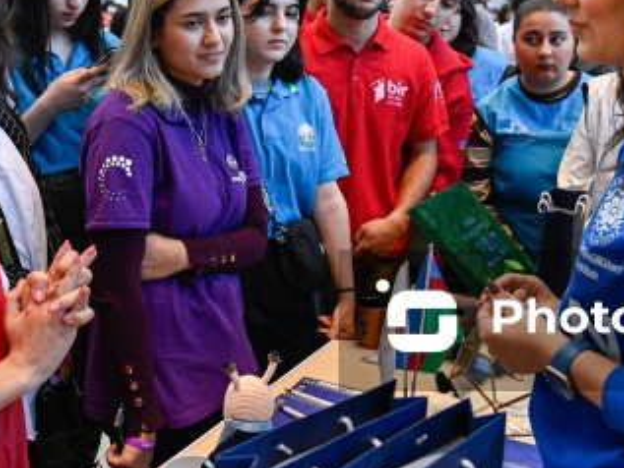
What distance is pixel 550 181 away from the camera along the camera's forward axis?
2.62 m

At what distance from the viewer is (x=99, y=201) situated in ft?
6.00

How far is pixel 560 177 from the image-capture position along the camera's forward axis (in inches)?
95.8

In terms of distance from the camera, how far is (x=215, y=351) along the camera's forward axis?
6.54 feet

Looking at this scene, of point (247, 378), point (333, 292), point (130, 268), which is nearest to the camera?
point (247, 378)

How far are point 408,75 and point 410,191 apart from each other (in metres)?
0.39

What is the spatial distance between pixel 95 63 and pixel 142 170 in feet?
3.11

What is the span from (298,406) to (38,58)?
1472 mm

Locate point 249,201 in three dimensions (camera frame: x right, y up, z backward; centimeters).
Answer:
(-16, 8, -212)

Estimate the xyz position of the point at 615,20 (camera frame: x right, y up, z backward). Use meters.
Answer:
(0.36, 0.25, -1.01)

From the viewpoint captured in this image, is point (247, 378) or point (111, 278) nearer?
point (247, 378)

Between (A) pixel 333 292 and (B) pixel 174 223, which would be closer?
(B) pixel 174 223

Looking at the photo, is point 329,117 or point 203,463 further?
point 329,117

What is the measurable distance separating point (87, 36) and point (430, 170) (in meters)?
1.19

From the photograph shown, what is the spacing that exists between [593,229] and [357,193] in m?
1.81

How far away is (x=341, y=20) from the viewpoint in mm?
2876

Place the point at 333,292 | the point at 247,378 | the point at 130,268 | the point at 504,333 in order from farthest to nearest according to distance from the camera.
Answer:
the point at 333,292, the point at 130,268, the point at 247,378, the point at 504,333

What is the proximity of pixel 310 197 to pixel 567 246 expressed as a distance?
0.99 meters

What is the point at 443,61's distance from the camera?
3229 mm

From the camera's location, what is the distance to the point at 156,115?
190 centimetres

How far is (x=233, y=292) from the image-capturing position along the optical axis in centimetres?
206

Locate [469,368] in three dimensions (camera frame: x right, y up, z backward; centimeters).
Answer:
(34, -29, -190)

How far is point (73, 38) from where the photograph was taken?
2.66 metres
